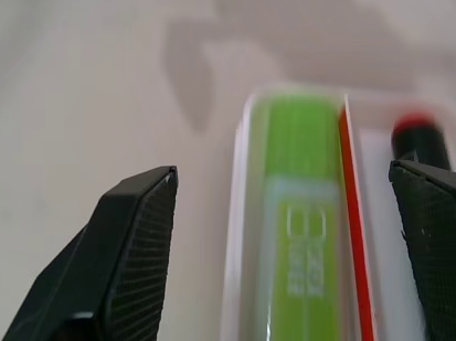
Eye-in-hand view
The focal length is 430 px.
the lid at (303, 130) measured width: 2.6 centimeters
